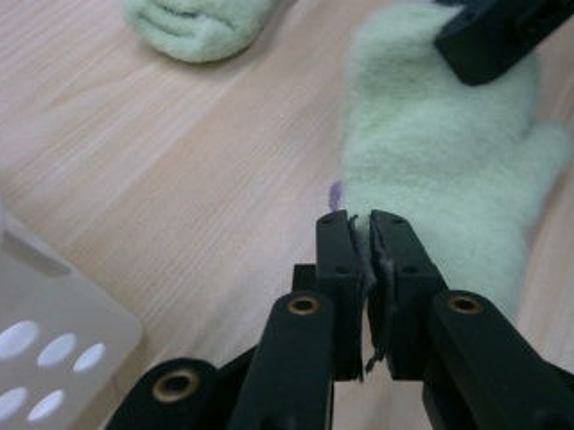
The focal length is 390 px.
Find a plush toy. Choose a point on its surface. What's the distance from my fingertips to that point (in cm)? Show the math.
Where the fingertips would meet: pixel (361, 241), depth ≈ 11.4 cm
Plush toy: pixel (200, 31), depth ≈ 18.6 cm
Forward = object depth − fingertip depth = 18.6 − 11.4 = 7.2 cm
Right of the fingertips ≈ -7.1 cm
Down from the fingertips ≈ -9.6 cm
Total distance = √(forward² + right² + down²) = √(7.2² + (-7.1)² + (-9.6)²) = 13.9 cm
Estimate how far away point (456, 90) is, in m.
0.11
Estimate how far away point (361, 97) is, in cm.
12.1
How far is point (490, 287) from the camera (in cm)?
9.7
